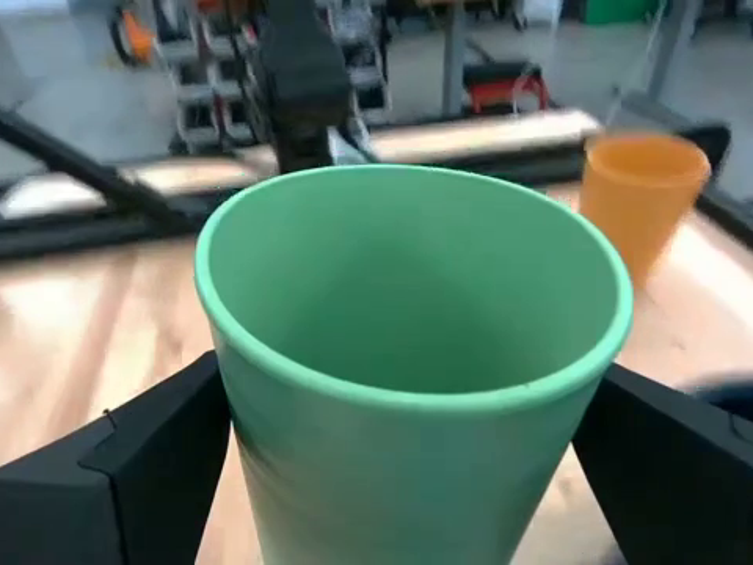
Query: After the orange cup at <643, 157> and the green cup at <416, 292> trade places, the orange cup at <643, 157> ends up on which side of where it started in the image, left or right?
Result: left
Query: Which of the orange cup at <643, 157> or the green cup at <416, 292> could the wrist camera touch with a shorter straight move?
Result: the green cup
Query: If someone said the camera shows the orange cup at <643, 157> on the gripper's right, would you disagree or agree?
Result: agree
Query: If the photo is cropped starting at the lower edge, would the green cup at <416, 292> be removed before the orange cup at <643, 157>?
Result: yes
